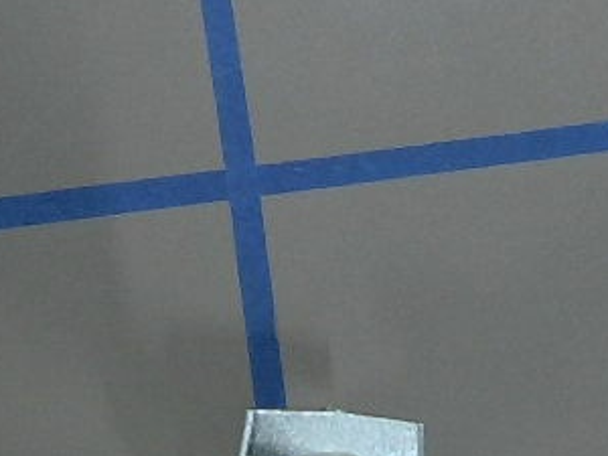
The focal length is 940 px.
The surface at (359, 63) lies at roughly thirty centimetres from the camera.
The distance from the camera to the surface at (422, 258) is thirty centimetres.
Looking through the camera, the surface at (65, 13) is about twenty-nine centimetres away.
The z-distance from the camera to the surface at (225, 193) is twenty-nine centimetres.
